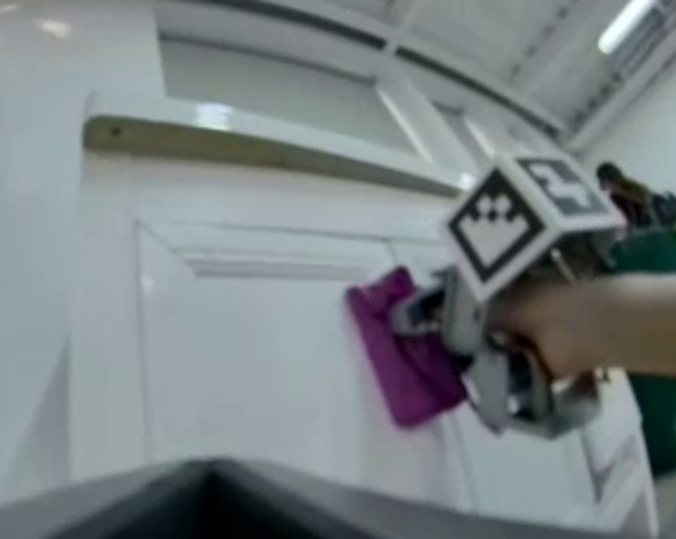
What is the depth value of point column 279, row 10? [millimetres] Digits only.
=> 2007
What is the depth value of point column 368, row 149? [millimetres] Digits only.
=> 479
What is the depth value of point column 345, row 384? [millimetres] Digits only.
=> 310
